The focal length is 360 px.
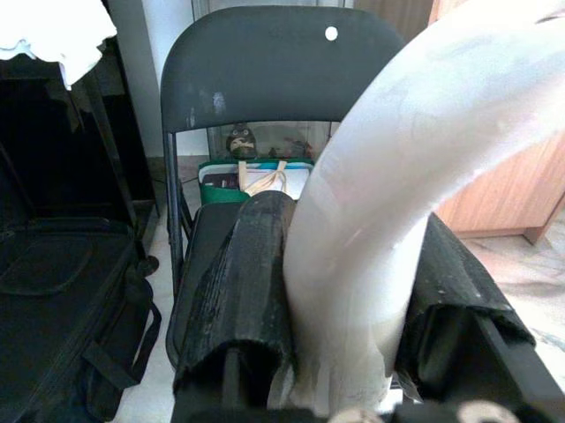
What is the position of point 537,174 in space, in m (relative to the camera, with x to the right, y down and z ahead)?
(0.706, -0.087, 1.001)

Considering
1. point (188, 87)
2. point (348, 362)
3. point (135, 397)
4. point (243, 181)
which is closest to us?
point (348, 362)

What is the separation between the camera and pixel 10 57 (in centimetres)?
59.8

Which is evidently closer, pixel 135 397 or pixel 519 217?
pixel 135 397

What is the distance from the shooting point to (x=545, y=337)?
2.940 ft

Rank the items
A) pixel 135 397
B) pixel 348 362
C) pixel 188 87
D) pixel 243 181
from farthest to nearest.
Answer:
pixel 243 181
pixel 135 397
pixel 188 87
pixel 348 362

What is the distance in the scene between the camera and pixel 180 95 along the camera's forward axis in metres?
0.559

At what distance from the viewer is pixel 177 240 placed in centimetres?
60.8

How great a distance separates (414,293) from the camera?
0.062 meters

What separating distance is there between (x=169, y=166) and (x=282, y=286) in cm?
56.4

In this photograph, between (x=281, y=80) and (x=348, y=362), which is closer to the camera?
(x=348, y=362)

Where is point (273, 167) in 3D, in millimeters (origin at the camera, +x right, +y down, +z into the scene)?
(-34, -113, 1082)

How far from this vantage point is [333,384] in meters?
0.065

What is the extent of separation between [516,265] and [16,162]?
4.625 feet

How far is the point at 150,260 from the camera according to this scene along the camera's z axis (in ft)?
3.459

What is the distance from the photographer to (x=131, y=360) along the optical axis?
0.807 m

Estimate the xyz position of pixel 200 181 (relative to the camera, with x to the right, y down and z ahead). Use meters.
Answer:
(-0.245, -0.069, 1.051)

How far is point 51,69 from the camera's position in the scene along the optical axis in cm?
62.1

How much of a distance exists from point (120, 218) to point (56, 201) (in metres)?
0.165

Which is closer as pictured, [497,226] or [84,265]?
[84,265]

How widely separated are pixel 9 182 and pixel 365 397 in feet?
3.500

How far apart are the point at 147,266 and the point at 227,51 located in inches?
27.32

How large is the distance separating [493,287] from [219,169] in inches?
41.55
